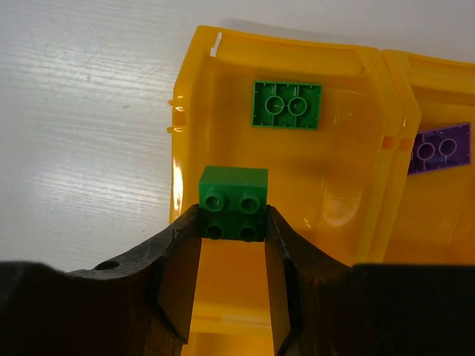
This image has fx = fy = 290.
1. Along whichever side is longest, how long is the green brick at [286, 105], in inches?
1.8 inches
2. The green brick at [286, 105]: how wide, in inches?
1.2 inches
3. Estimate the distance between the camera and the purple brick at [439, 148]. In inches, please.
8.3 inches
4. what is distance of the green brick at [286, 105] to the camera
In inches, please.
8.0 inches
